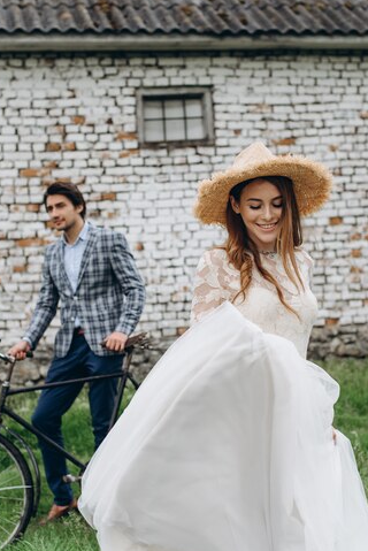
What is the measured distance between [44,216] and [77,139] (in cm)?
93

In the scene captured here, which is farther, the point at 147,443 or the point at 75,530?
the point at 75,530

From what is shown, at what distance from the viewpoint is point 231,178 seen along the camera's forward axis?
3261mm

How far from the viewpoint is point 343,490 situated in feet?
9.82

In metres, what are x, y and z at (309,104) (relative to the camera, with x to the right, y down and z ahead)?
(1.46, -1.98, 9.56)

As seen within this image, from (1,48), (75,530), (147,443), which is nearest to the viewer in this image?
(147,443)

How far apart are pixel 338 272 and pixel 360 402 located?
2269 millimetres

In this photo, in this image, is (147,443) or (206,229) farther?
(206,229)

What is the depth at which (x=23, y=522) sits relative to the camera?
4.63 metres

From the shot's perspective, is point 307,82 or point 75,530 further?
point 307,82

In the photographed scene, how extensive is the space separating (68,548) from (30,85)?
6.02 m

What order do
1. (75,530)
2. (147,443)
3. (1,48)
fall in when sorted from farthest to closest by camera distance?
(1,48) → (75,530) → (147,443)

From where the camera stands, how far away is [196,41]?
8.99 m

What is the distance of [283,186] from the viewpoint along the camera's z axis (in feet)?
10.8

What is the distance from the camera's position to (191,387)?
2.68 metres

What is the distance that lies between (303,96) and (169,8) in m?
1.81

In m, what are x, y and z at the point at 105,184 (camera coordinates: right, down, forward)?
(-0.87, -1.01, 9.23)

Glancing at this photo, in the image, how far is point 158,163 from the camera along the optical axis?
931 centimetres

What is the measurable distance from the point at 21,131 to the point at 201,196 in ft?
20.2

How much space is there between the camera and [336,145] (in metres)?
9.60

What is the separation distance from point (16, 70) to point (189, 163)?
2.14 m

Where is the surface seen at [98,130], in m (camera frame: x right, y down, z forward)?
(-0.95, -1.61, 9.22)

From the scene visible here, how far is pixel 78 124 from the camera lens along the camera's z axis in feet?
30.2
